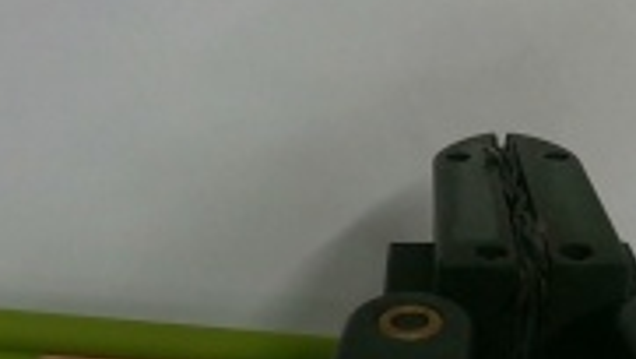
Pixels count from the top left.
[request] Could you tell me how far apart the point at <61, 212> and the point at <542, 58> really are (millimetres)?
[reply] 86 mm.
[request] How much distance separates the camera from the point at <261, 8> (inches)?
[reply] 5.7 in.
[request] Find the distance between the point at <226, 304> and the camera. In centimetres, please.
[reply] 12.1 cm.
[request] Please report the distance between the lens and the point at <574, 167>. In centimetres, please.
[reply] 9.0 cm.
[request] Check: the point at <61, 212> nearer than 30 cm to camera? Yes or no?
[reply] Yes.
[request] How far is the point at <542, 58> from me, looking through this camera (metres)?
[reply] 0.133 m.
